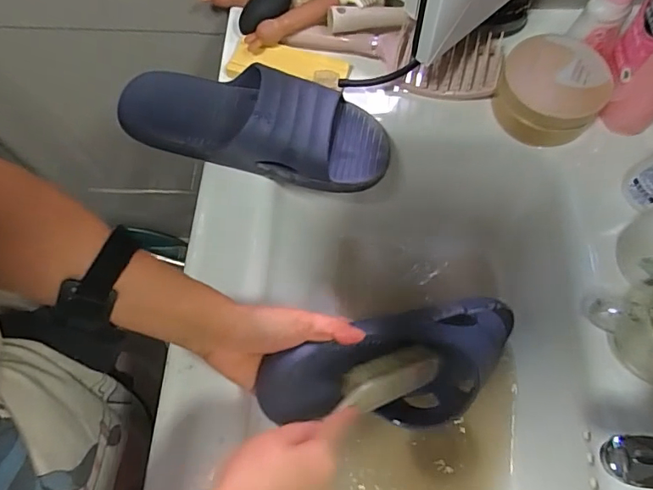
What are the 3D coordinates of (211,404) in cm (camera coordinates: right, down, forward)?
(-10.2, 14.1, 41.8)

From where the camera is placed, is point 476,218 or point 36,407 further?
point 476,218

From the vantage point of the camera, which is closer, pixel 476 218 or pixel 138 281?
pixel 138 281

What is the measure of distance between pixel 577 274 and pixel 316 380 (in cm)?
34.1

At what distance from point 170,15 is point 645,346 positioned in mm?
666

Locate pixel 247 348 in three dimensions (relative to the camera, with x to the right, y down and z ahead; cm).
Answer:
(-6.1, 8.0, 36.3)

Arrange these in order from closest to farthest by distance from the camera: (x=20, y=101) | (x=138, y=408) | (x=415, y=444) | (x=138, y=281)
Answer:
(x=138, y=281) < (x=415, y=444) < (x=138, y=408) < (x=20, y=101)

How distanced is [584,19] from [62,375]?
59.4 centimetres

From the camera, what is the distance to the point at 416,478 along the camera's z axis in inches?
19.37

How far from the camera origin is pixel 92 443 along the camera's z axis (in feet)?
1.356

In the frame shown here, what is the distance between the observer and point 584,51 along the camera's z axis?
0.480 m

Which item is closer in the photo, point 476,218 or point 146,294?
point 146,294

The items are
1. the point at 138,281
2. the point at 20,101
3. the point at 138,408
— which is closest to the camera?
the point at 138,281

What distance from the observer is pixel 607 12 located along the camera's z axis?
0.464 m

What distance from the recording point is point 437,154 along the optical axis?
0.552m

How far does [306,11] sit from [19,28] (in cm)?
43.2

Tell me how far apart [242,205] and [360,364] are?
0.243 m

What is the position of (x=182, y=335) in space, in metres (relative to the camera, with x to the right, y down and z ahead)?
(-0.109, 0.068, 0.358)

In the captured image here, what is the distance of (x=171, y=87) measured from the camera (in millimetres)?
504

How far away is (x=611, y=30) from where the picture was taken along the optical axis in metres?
0.479

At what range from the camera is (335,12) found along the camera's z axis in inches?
19.92

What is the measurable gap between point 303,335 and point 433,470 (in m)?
0.242

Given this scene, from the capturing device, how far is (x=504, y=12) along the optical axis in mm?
496
